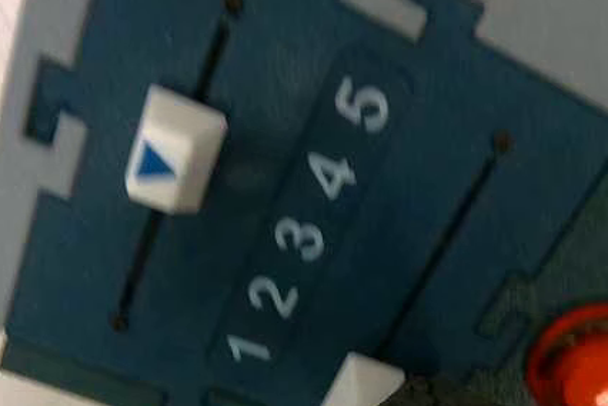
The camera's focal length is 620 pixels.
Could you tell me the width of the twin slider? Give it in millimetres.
15 mm
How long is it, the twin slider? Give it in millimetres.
21 mm
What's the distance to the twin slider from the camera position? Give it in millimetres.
104 mm
